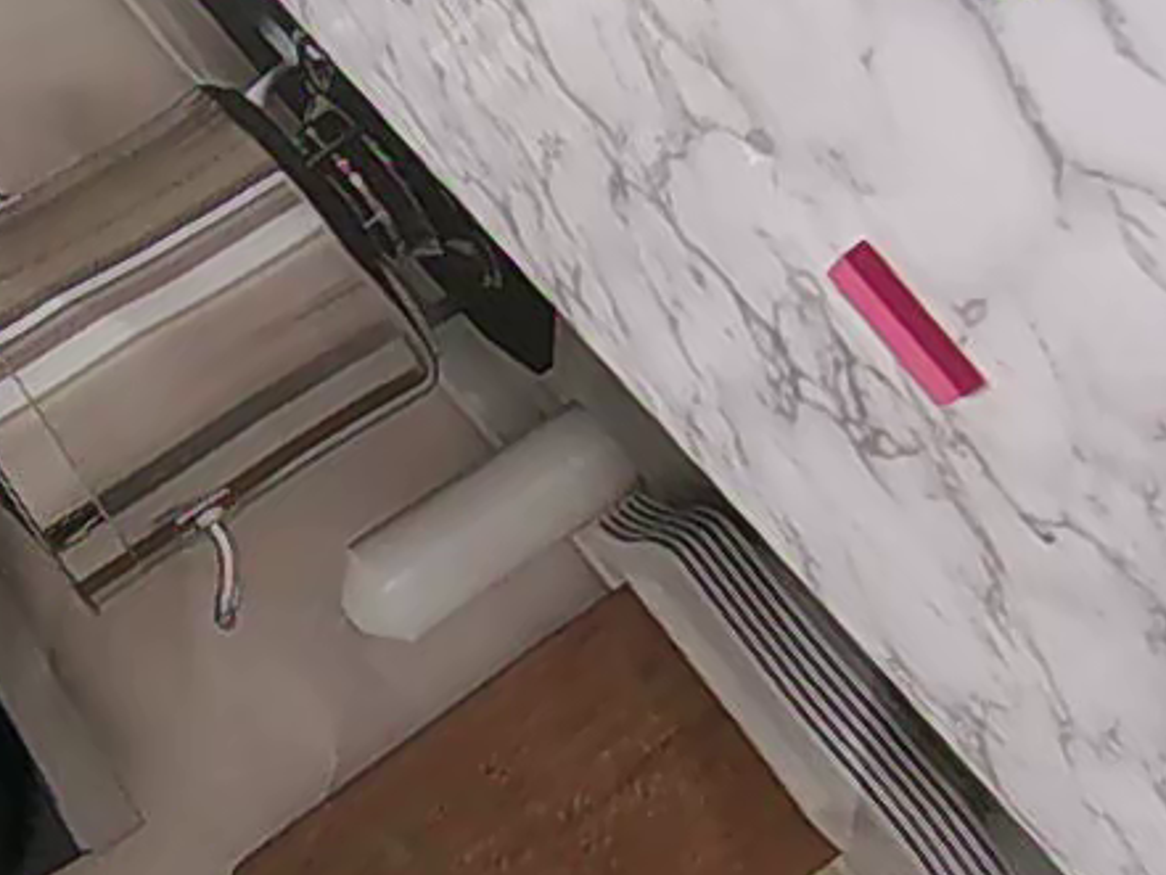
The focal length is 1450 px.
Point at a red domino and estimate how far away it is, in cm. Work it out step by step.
Pixel: (897, 315)
Edge pixels: (844, 254), (964, 396)
Span in pixels = √((964 - 844)² + (396 - 254)²) = 186 px
Actual span ≈ 4.3 cm
Distance from the camera = focal length × actual span / span in pixels = 1450 × 4.3 / 186 = 33.5 cm
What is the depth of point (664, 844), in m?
0.669
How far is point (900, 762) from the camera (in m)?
0.664
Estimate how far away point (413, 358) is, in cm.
79.8
